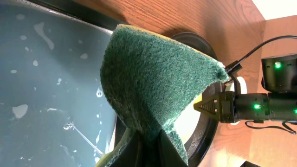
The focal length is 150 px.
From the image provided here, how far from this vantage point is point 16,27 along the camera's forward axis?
15.7cm

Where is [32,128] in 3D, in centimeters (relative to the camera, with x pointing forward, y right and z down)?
(17.4, -13.7, 5.2)

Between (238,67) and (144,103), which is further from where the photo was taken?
(238,67)

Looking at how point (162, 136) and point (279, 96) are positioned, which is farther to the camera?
point (279, 96)

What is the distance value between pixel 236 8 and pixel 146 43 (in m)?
0.617

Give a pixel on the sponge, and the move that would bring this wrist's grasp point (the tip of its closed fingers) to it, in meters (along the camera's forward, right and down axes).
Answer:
[153,79], offset (-0.006, 0.003, -0.036)

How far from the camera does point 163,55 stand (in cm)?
9.0

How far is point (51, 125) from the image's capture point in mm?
187

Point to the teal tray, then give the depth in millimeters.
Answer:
(42, 83), 176 millimeters

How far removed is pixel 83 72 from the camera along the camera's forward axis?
0.680 ft

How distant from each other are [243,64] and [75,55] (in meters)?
0.679

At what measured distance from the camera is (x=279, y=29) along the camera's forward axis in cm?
77.3

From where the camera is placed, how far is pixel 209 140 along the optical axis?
46.9 centimetres

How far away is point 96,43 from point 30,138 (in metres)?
0.143

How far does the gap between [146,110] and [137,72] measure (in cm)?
2.3

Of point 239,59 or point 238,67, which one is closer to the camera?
point 238,67

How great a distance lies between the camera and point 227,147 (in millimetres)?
628

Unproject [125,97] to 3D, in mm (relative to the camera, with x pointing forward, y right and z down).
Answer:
(91, -15, 9)

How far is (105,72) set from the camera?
9.3 cm
